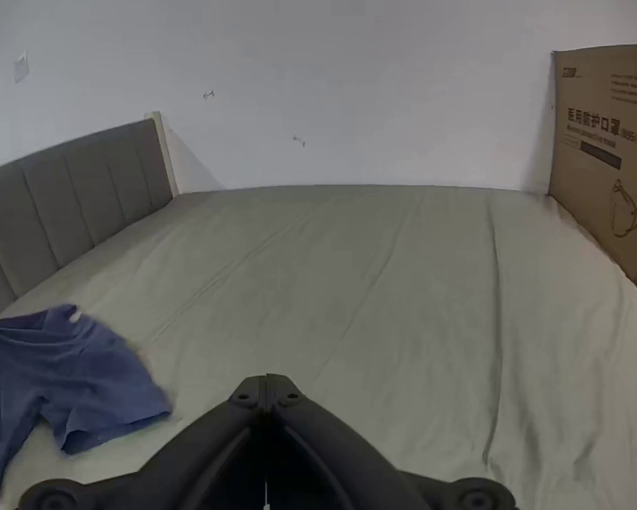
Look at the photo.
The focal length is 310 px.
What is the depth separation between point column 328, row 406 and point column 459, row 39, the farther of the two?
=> 44.0 cm
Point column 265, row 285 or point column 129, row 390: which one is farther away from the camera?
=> Point column 265, row 285
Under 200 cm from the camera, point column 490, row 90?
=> Yes
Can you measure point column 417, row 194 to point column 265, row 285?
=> 60.6 cm
